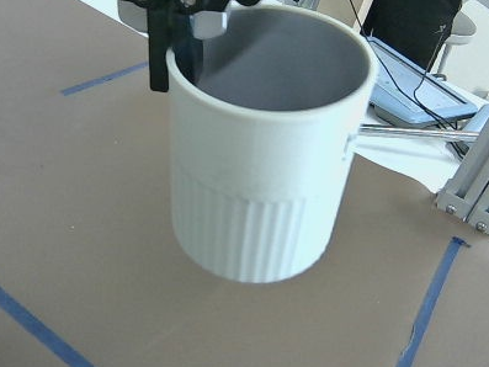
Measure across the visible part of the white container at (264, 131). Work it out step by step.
Real size ≈ 5.1 cm
Edge pixels: (171, 116), (349, 167)
Size in the image = √((349 − 171)² + (167 − 116)²) = 185 px
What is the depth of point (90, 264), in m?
0.406
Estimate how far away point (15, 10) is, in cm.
71.8
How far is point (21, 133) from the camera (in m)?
0.509
